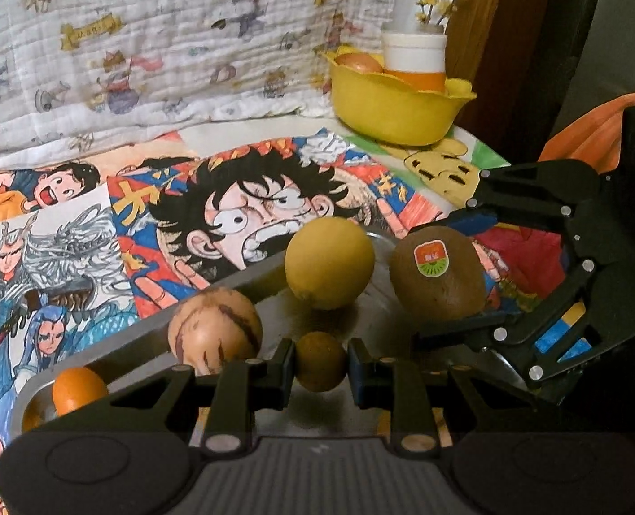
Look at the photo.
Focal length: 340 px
Compute the depth of the small orange at (79, 390) in camera coordinates.
Answer: About 12.3 cm.
Of the metal tray at (246, 276) and the small round brown fruit at (320, 379), which has the smaller depth?
Answer: The small round brown fruit.
Given the striped beige fruit at (215, 332) and the printed quilt at (161, 36), return the one closer to the camera.
Answer: The striped beige fruit.
Looking at this photo, what's the depth of the yellow bowl at (396, 103)?
Answer: About 35.0 cm.
Is the cartoon-print mat at (228, 206) nearer to the camera than the kiwi at (437, 278), or the other way round?
Answer: The kiwi.
i need the depth for the point at (448, 181)
Answer: About 38.1 cm.
